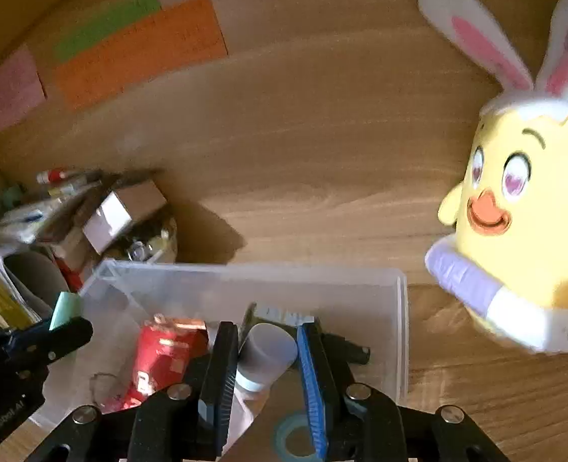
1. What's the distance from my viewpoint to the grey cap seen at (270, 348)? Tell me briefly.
About 11 cm from the camera.
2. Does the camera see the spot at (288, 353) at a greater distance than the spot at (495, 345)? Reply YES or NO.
NO
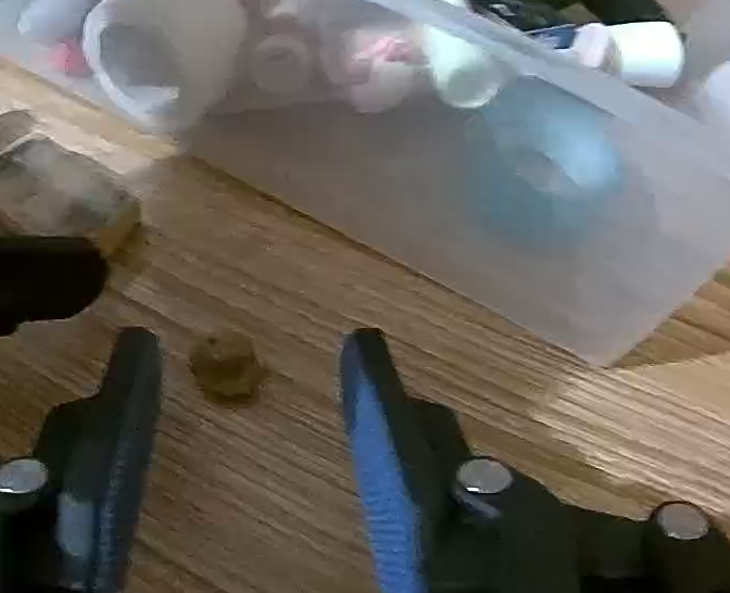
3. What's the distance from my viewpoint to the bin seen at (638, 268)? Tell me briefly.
About 12 cm from the camera.
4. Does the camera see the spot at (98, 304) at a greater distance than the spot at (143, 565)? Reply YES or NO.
YES
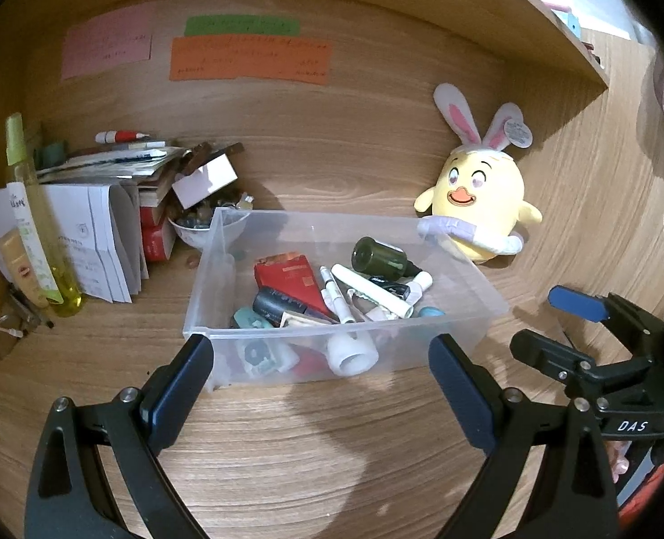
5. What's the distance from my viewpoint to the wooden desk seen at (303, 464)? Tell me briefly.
About 16 cm from the camera.
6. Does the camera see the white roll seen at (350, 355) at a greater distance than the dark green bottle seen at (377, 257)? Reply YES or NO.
NO
